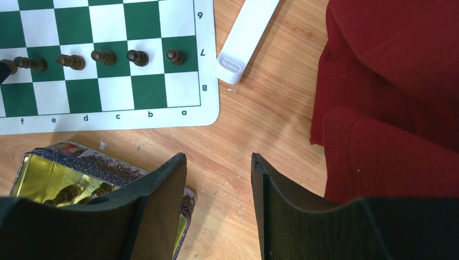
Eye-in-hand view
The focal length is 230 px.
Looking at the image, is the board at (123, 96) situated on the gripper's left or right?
Left.
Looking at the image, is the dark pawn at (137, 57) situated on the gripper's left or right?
Left.
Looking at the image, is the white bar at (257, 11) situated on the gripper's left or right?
Right.
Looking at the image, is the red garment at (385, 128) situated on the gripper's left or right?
Right.
